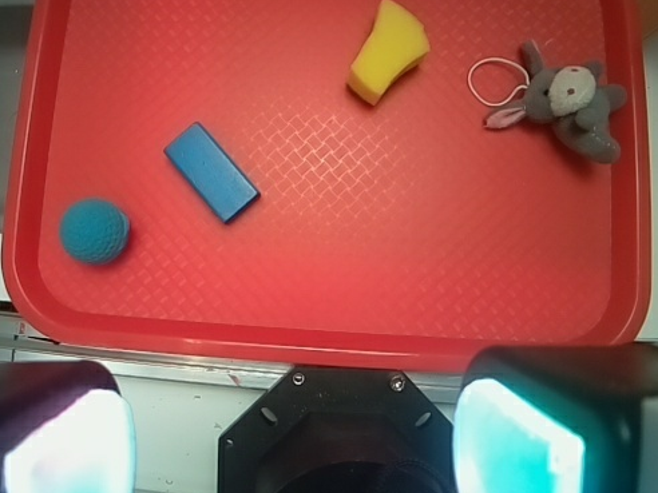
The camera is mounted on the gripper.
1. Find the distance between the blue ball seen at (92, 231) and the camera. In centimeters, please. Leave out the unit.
24.5
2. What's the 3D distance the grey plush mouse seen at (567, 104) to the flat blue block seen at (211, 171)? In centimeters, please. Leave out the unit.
22.3
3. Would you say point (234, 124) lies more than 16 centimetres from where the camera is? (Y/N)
Y
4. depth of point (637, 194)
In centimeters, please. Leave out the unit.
30.0
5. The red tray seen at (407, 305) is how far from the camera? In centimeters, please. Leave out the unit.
29.4
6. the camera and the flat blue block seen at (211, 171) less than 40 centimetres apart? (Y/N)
Y
